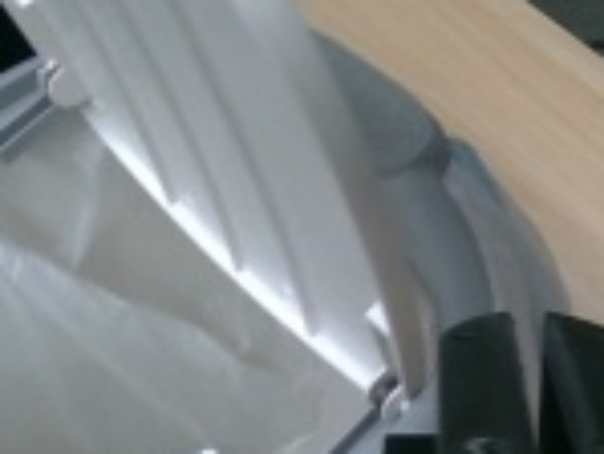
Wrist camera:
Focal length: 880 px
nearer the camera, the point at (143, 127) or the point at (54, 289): point at (143, 127)
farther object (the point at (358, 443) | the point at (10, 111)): point at (10, 111)
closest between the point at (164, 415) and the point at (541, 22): point at (164, 415)
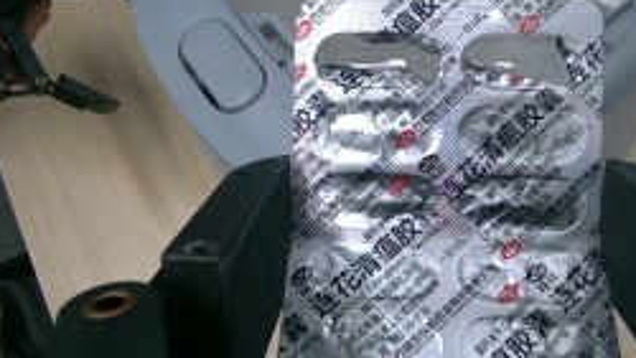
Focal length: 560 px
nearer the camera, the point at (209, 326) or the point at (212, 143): point at (209, 326)
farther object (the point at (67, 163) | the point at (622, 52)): point at (67, 163)
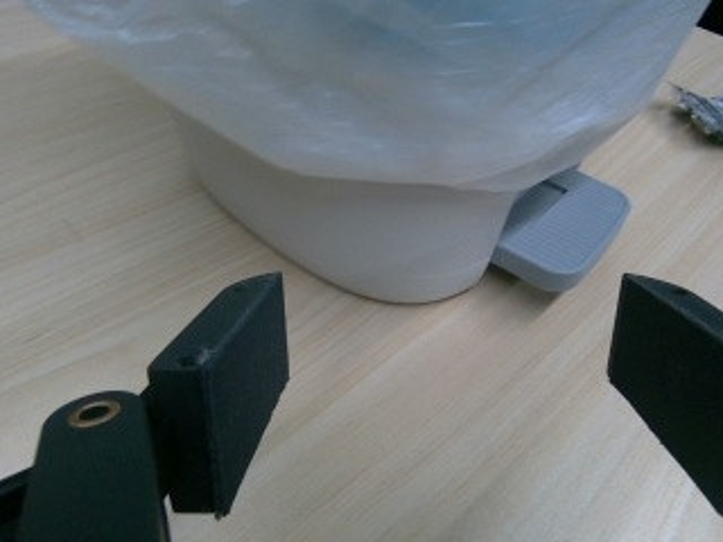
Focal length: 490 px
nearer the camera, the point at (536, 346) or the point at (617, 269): point at (536, 346)
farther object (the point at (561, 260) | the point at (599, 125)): point at (561, 260)
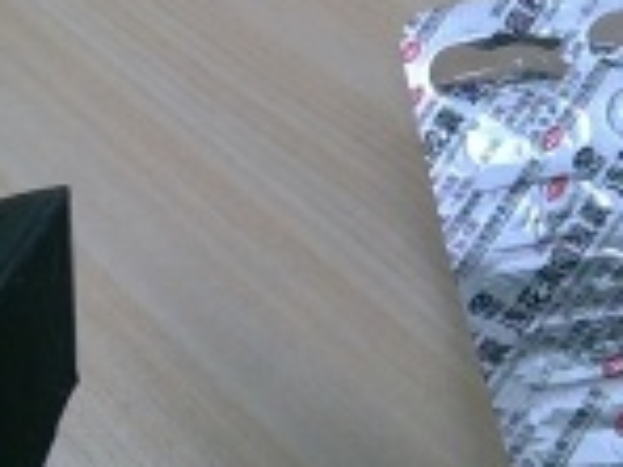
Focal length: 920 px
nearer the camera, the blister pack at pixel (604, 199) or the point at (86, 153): blister pack at pixel (604, 199)
